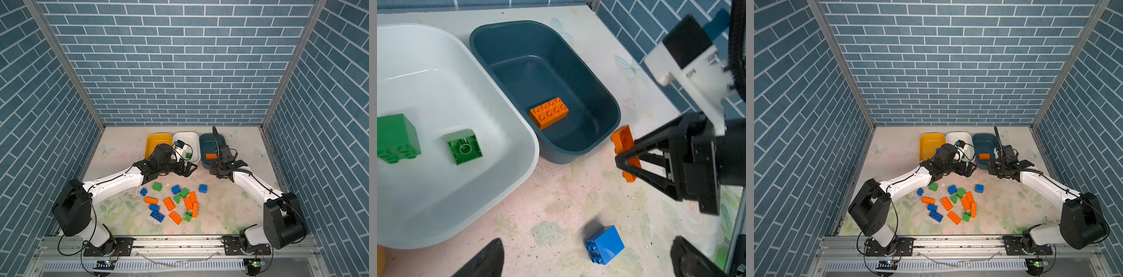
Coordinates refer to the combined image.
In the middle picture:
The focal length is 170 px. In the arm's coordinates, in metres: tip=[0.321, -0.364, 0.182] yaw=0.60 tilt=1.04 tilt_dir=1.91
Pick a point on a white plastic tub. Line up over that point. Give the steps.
White plastic tub: at (427, 203)
Where the gripper would land: (534, 249)
Offset right in the picture ≈ -0.130 m
Offset up in the picture ≈ 0.044 m
Picture right, in the arm's axes = (cos(yaw), sin(yaw)) = (cos(0.60), sin(0.60)) = (0.825, 0.565)
Picture up, in the arm's axes = (-sin(yaw), cos(yaw)) = (-0.565, 0.825)
Move = offset right × picture right + offset up × picture up = -0.130 × (0.825, 0.565) + 0.044 × (-0.565, 0.825) = (-0.132, -0.037) m
New position = tip + move = (0.321, -0.364) + (-0.132, -0.037) = (0.189, -0.401) m
Distance to move = √((-0.132)² + (-0.037)²) = 0.137 m
Lined up before the move (within 0.02 m)? 0.137 ≥ 0.02, so no
